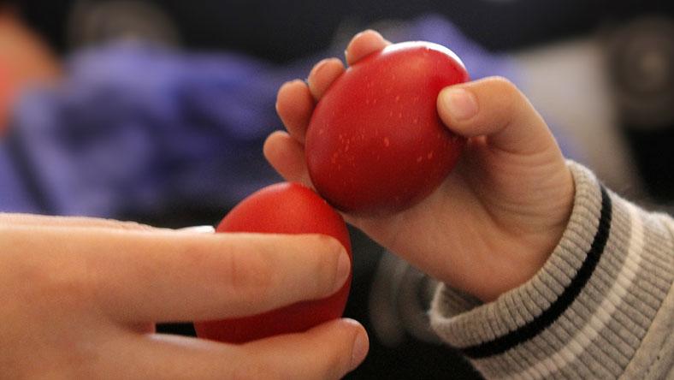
The spot at (659, 270) and the red egg seen at (384, 131) are 4.3 in apart.
In camera coordinates, the red egg seen at (384, 131) has a depth of 11.6 in.
The z-distance from the camera to the spot at (659, 270) is 13.2 in.
